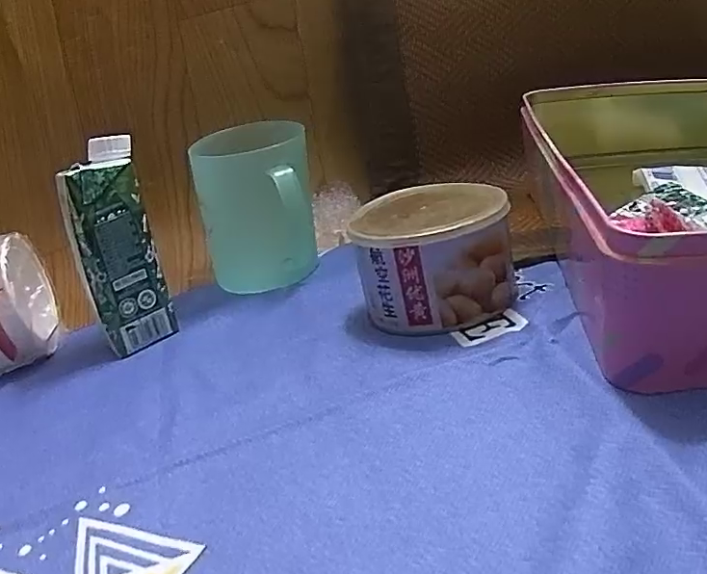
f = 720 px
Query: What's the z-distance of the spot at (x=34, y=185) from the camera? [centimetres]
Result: 53.6 cm.
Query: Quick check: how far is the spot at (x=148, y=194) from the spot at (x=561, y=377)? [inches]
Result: 15.1 in.
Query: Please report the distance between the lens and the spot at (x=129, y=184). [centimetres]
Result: 43.1 cm.
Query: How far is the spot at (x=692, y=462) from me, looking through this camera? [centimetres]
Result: 22.9 cm.
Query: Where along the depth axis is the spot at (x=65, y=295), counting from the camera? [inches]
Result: 20.7 in.
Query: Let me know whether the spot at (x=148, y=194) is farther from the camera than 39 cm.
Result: Yes.
